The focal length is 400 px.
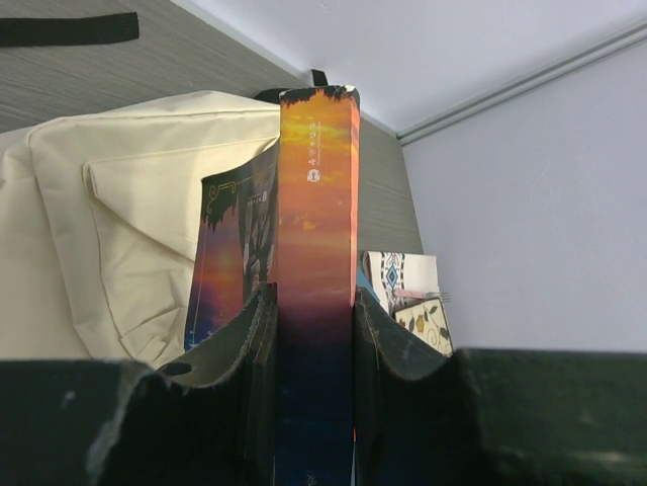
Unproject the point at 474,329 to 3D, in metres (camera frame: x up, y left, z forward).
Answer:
(-0.176, -0.313, 0.825)

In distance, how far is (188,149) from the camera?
0.35 metres

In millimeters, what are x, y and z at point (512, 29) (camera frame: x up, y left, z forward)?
(360, -314, 658)

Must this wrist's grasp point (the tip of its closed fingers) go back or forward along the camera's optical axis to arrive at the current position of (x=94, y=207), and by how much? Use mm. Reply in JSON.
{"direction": "forward", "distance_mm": 137}

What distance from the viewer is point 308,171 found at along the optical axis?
0.399 ft

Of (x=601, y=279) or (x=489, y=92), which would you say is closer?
(x=601, y=279)

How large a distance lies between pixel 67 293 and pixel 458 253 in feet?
2.46

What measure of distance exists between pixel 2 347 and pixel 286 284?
23.6 cm

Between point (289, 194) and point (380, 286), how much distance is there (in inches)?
22.16

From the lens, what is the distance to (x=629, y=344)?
66.5cm

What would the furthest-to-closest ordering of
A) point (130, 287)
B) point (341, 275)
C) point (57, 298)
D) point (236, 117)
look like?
point (236, 117), point (130, 287), point (57, 298), point (341, 275)

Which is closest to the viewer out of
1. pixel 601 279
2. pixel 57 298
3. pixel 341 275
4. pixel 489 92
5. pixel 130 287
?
pixel 341 275

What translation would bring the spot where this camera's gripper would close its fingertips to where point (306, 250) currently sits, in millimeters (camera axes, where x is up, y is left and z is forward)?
(17, 2, -29)

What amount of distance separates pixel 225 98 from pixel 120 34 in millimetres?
146

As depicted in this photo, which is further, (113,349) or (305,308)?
(113,349)

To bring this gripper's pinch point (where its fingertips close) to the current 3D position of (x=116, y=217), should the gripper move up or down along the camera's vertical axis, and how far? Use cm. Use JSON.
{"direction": "up", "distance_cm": 4.0}

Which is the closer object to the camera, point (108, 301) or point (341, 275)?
point (341, 275)

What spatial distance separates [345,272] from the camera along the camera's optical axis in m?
0.12

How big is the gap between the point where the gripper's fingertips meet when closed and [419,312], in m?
0.62

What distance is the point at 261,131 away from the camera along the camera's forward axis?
41.0cm

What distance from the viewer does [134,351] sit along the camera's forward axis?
0.32 m

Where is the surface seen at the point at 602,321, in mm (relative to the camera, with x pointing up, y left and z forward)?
(-134, -489, 691)

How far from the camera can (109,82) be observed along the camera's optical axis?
0.38 m

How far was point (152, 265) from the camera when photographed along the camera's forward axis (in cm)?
33.5

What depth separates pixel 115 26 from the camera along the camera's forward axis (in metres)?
0.40

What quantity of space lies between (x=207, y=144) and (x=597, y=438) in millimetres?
372

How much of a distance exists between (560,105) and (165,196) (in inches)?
30.25
